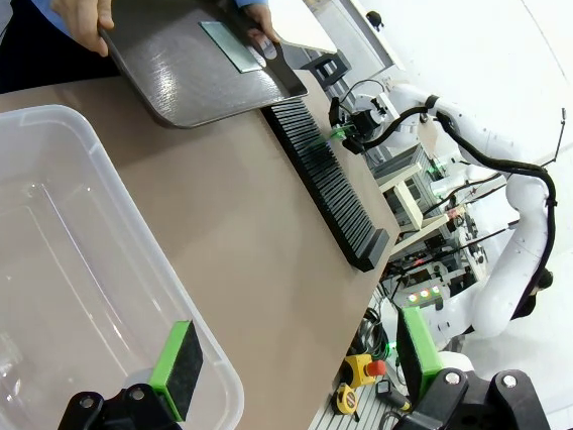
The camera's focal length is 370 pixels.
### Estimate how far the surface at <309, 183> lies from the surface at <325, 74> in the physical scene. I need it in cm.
approx. 347 centimetres

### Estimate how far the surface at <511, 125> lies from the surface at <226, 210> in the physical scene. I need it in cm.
approx. 405 centimetres

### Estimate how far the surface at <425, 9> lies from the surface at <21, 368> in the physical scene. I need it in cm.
approx. 431 centimetres

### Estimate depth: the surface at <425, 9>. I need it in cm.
approx. 337 centimetres

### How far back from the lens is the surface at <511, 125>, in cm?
approx. 348 centimetres

